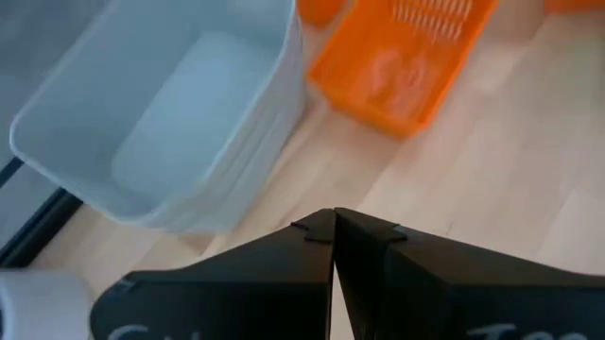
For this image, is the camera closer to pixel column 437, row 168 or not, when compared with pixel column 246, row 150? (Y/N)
N
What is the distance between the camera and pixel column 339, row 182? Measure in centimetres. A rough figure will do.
That's 33 centimetres.
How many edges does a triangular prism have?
Nine edges
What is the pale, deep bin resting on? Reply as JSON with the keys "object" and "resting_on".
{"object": "pale deep bin", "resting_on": "light wood-look surface"}
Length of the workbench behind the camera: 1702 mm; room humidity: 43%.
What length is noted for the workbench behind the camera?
The workbench behind the camera is noted as 1702 mm long.
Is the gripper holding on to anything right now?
No, the dark gripper doesn't appear to be holding anything.
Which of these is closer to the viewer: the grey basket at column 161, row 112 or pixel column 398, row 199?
That would be pixel column 398, row 199.
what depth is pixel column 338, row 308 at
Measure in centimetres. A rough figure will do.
It's 28 centimetres away.
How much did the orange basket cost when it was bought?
The photo can't show what the orange basket cost, so I can't tell.
